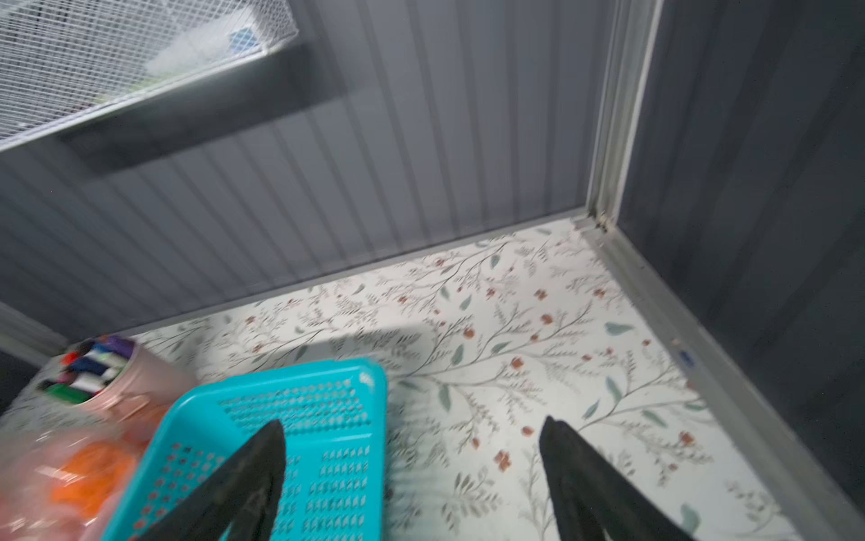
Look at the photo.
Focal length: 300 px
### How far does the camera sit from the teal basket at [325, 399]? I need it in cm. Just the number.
32.6

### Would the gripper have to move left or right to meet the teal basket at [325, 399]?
left

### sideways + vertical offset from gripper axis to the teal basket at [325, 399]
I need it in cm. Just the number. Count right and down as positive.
-10.3, 17.8

